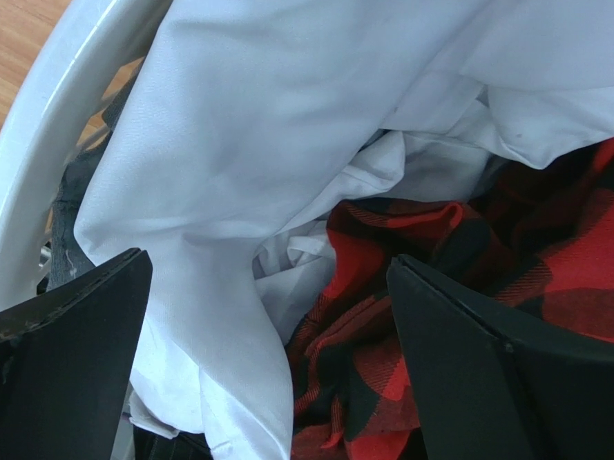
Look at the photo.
Distance the end effector must still advance to draw level with the white shirt located at 249,118 in centimeters?
Answer:
2.5
My fingers vs the white shirt located at 249,118: how far apart, left to right in centimeters?
Answer:
left: 0.6
